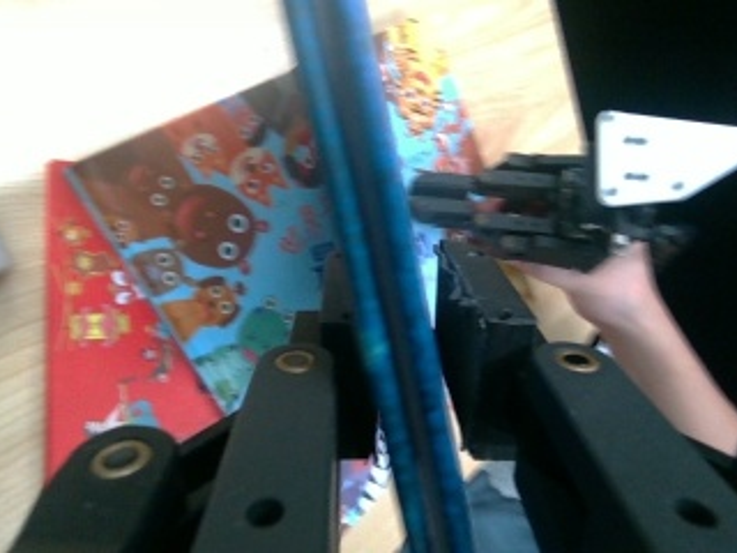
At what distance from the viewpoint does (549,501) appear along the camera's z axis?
0.229ft

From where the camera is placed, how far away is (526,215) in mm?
341

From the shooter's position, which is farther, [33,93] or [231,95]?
[231,95]

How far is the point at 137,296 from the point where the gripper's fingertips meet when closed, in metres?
0.181

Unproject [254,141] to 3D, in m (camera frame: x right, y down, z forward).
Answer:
(-0.063, -0.075, 0.275)

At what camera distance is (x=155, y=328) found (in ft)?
0.823

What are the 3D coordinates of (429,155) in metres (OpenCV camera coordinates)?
(0.044, -0.087, 0.361)

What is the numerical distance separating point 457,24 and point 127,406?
0.374 m

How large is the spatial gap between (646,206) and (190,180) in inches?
9.68

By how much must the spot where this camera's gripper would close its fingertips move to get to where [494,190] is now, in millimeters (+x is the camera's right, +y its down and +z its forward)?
(76, -59, 219)

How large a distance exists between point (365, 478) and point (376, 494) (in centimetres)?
1.8

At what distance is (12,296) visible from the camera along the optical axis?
223mm

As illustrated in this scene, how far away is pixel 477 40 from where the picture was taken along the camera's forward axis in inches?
16.88

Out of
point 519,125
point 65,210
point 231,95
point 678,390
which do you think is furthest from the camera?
point 519,125

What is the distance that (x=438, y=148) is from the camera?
1.202 feet

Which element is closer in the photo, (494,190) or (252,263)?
(252,263)

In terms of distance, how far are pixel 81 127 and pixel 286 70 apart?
0.128 m

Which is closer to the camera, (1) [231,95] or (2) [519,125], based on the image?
(1) [231,95]

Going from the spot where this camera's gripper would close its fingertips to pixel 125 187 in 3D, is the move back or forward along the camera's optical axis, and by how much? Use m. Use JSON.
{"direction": "forward", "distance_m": 0.122}

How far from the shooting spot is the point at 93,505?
50mm

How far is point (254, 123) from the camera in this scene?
276 mm

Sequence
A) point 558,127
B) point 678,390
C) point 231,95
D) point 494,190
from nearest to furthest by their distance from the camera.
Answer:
point 231,95, point 494,190, point 678,390, point 558,127

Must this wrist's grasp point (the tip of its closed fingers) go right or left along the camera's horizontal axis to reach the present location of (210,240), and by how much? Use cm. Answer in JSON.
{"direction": "left", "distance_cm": 8.9}

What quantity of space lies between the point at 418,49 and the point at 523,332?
32.6 centimetres

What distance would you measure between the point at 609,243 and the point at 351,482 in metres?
0.226

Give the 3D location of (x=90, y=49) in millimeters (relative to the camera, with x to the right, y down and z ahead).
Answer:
(-138, -113, 244)

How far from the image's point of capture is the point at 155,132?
24.2 centimetres
